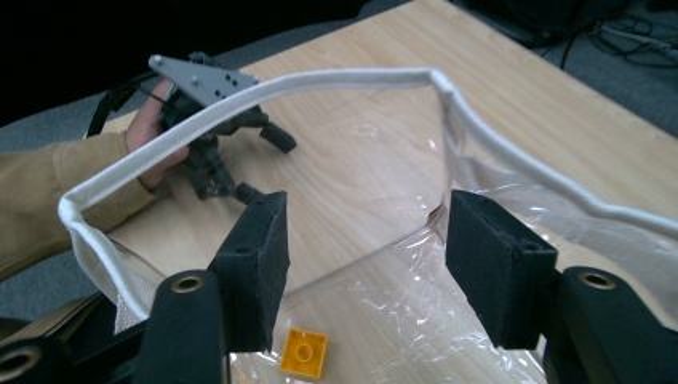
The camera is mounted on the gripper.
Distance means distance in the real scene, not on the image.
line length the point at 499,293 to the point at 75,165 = 36.6 cm.
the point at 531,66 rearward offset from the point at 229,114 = 27.9 cm.
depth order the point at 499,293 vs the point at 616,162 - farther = The point at 616,162.
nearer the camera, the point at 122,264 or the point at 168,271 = The point at 122,264.
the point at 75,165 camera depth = 31.4 cm.
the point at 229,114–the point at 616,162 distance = 41.2 cm.
